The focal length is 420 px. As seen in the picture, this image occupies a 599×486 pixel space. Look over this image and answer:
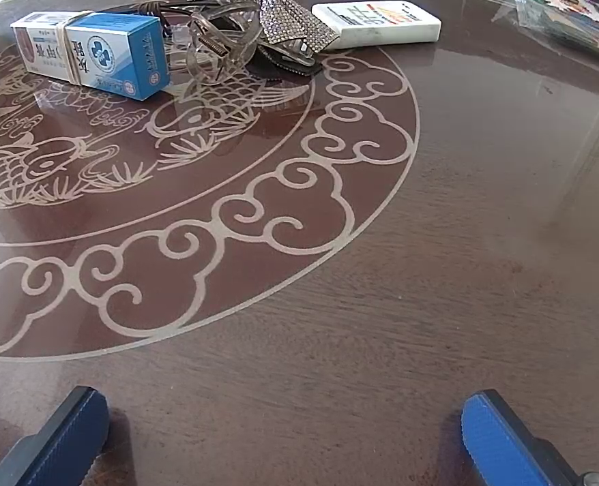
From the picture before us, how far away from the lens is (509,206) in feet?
0.538

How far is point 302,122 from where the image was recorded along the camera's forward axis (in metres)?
0.192

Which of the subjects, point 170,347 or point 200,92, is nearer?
point 170,347

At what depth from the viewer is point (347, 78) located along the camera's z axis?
8.75 inches

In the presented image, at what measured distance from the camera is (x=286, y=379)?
116 millimetres

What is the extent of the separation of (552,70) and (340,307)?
277mm

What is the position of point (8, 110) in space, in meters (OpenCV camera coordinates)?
(-0.181, -0.088, 0.209)

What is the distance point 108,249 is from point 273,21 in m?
0.134

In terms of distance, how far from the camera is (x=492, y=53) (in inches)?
10.51

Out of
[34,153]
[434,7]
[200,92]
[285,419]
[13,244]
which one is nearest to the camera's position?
[285,419]

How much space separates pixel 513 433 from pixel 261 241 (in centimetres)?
10.1

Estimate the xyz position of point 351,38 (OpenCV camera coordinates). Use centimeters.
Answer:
(3.3, -12.6, 23.7)

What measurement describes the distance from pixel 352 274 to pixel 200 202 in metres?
0.064

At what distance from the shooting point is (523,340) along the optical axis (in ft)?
0.410

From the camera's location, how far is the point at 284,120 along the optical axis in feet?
0.633

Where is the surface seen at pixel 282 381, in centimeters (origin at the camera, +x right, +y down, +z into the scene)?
(-0.5, 3.9, 11.5)

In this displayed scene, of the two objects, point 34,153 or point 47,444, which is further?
point 34,153

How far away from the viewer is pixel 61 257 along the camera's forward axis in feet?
0.458

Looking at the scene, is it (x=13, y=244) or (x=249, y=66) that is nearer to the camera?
(x=13, y=244)

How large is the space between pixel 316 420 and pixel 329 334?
27 mm

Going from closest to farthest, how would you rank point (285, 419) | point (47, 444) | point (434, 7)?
point (47, 444) → point (285, 419) → point (434, 7)

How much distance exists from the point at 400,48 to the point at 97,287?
23.4 cm

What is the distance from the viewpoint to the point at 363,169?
173 millimetres
